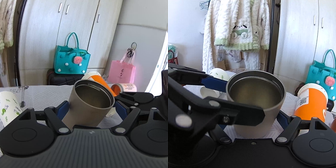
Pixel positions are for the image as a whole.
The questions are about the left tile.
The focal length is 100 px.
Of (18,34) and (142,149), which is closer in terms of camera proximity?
(142,149)

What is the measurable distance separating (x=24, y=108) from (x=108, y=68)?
3.757ft

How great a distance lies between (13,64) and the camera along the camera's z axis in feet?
2.899

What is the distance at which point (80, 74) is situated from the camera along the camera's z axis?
2.882 ft

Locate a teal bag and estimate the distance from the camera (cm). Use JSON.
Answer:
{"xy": [70, 62], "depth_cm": 75.6}

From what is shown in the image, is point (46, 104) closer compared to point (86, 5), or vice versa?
point (46, 104)

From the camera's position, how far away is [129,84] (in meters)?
0.358

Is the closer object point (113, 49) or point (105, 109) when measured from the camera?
point (105, 109)

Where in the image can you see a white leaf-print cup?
[6,107]

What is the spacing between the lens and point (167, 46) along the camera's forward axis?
0.579 meters

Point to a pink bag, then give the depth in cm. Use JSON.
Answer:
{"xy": [121, 73], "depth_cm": 95.4}

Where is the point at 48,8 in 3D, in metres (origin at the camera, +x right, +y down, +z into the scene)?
(-0.311, -0.627, 0.587)

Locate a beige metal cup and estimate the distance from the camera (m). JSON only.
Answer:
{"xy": [89, 109], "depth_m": 0.130}

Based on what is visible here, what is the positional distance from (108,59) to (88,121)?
119.8 cm

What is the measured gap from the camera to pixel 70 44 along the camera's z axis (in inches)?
33.80

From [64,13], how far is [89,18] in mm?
273

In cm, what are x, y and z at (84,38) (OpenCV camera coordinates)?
(0.3, -46.4, 91.0)

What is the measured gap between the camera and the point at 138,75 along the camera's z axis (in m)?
0.834

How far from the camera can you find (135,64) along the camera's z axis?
86.6 centimetres

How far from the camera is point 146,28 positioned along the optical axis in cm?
67.7

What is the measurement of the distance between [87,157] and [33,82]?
96.2 cm

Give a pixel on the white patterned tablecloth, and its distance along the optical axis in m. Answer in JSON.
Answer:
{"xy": [41, 94], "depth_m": 0.274}
